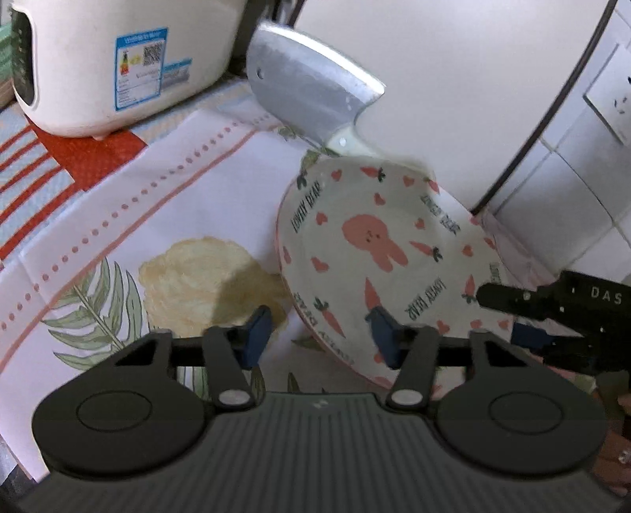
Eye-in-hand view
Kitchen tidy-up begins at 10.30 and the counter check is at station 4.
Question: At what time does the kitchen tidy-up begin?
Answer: The kitchen tidy-up begins at 10.30.

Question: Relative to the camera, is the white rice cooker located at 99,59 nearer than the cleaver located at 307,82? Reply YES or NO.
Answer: YES

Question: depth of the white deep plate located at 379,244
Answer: 22.8 centimetres

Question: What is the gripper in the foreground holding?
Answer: Nothing, its jaws are empty

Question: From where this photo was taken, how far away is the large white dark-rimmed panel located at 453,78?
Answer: 22.5 centimetres

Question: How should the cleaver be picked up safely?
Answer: By its handle, away from the blade

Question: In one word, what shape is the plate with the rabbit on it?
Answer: Round

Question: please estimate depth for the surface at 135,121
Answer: 22.1 centimetres

